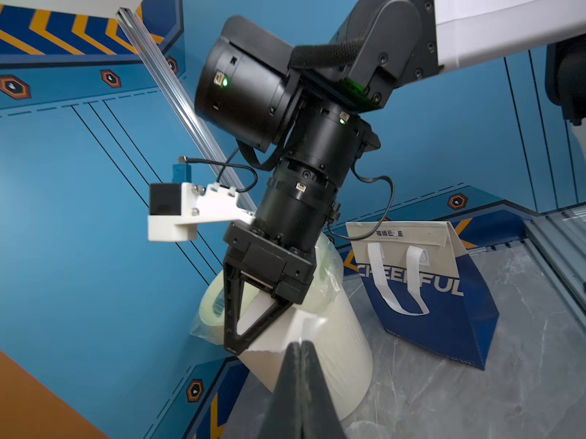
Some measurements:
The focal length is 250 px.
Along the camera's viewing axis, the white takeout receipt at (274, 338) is 0.212m out.
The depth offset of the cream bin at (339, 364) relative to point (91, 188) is -0.104m.
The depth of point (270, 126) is 0.180m.
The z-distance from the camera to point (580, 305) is 0.411m.
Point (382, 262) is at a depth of 0.458m.
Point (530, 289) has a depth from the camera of 0.472m.
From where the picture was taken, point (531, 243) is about 0.565m away.
